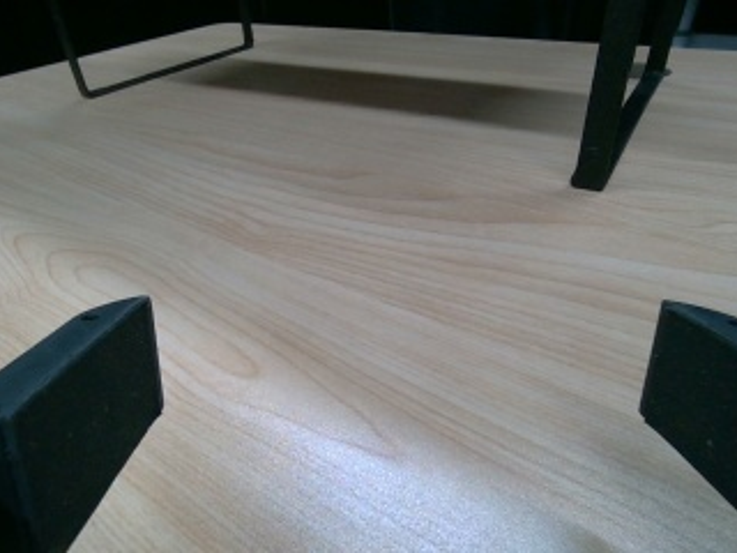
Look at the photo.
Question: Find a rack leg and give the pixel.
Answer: column 616, row 97

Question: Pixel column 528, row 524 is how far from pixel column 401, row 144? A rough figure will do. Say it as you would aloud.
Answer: Thirty centimetres

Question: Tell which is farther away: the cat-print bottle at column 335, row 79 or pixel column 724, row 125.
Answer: Not in view

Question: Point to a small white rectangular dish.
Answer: Small white rectangular dish not visible

